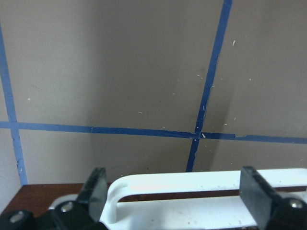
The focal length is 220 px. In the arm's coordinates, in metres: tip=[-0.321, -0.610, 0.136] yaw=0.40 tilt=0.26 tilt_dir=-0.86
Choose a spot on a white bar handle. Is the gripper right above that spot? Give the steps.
White bar handle: at (192, 179)
Going straight down, the gripper lands at: (159, 99)
Error right in the picture: about 0.015 m
Error up in the picture: about -0.014 m
Picture right, in the arm's axes = (cos(yaw), sin(yaw)) = (cos(0.40), sin(0.40)) = (0.921, 0.389)
Picture up, in the arm's axes = (-sin(yaw), cos(yaw)) = (-0.389, 0.921)
Move = error right * picture right + error up * picture up = 0.015 * (0.921, 0.389) + (-0.014) * (-0.389, 0.921) = (0.019, -0.007) m
Goal = tip + move = (-0.321, -0.610) + (0.019, -0.007) = (-0.302, -0.617) m
Distance to move = sqrt(0.019^2 + (-0.007)^2) = 0.02025 m
Lined up (within 0.02 m)? 0.02025 >= 0.02, so no
